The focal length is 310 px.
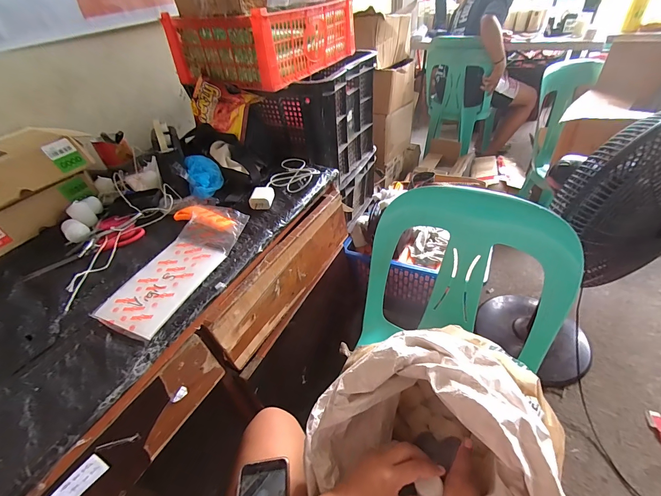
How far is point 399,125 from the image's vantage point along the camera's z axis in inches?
62.86

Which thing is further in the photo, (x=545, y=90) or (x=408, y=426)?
(x=545, y=90)

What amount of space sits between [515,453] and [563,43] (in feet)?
7.601

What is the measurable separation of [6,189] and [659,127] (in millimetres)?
1142

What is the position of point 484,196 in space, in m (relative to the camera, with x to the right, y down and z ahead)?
(0.297, -0.100, 0.605)

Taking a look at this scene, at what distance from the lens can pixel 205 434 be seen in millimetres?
1135

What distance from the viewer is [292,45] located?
0.742 meters

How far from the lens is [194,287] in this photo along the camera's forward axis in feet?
1.645

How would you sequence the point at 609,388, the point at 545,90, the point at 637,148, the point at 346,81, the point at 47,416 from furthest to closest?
the point at 545,90 → the point at 609,388 → the point at 346,81 → the point at 637,148 → the point at 47,416

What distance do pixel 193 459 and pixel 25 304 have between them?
2.954 feet

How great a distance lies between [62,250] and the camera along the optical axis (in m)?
0.586

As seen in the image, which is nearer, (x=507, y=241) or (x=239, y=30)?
(x=507, y=241)

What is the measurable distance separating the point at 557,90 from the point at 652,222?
2.954 ft

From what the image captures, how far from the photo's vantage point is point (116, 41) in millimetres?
887

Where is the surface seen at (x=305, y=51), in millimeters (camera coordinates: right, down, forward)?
(-64, -496, 787)

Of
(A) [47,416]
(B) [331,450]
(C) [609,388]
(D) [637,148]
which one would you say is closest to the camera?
(A) [47,416]

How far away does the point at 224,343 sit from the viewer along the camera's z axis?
52.3 cm

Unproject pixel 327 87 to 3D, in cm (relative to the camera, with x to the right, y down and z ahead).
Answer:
(-0.8, -37.4, 72.8)

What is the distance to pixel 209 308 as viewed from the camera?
0.505 m

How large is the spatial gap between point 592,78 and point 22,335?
187.4 centimetres

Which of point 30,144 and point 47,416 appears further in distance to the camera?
point 30,144

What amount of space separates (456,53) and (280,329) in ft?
5.871

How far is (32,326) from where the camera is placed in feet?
1.526
